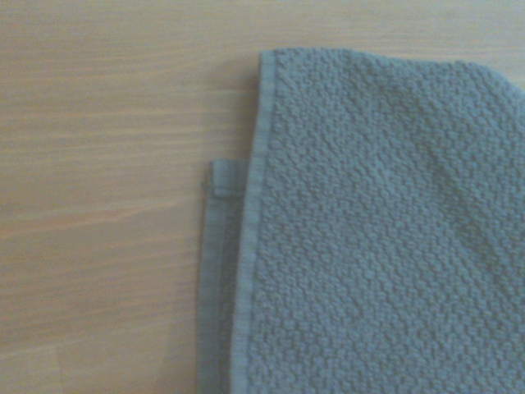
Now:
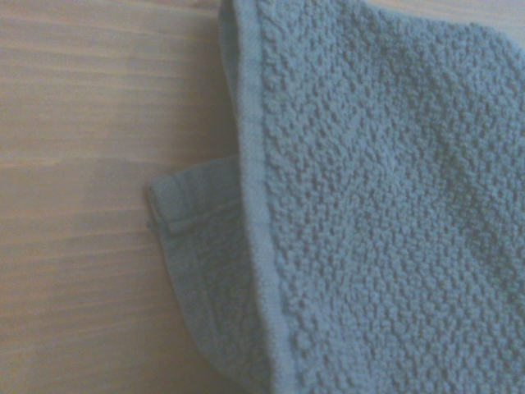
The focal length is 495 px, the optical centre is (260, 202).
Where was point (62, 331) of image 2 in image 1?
[184, 309]
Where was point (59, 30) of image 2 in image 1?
[173, 118]
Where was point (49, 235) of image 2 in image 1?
[173, 249]
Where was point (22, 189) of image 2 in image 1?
[156, 221]
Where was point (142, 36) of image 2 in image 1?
[225, 114]
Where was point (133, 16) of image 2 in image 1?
[219, 101]
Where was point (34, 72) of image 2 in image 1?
[160, 147]
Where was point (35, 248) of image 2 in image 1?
[166, 257]
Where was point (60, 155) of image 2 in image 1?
[177, 198]
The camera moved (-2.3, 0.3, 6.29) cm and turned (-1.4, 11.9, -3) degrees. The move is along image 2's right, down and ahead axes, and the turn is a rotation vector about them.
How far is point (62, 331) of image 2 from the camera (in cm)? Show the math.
In image 1: (184, 309)
Lens distortion: small
Corrected for the turn = (184, 309) rotated by (1.4, -11.9, 3) degrees = (69, 295)
Shift in y = 295 - 331 = -36 px
Pixels from centre = 295 - 202 = 93 px
Depth = (focal length × move down - pixels from centre × move ahead) / shift = (495 × 0.3 - 93 × 6.29) / (-36) = (148.5 - 584.97) / (-36) = -436.47 / (-36) = 12.1 cm
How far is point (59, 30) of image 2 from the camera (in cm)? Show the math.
In image 1: (173, 118)
Lens distortion: small
Corrected for the turn = (173, 118) rotated by (1.4, -11.9, 3) degrees = (66, 92)
Shift in y = 92 - 30 = 62 px
Pixels from centre = 92 - 202 = -110 px
Depth = (focal length × move down - pixels from centre × move ahead) / shift = (495 × 0.3 - (-110) × 6.29) / 62 = (148.5 - (-691.9)) / 62 = 840.4 / 62 = 13.6 cm
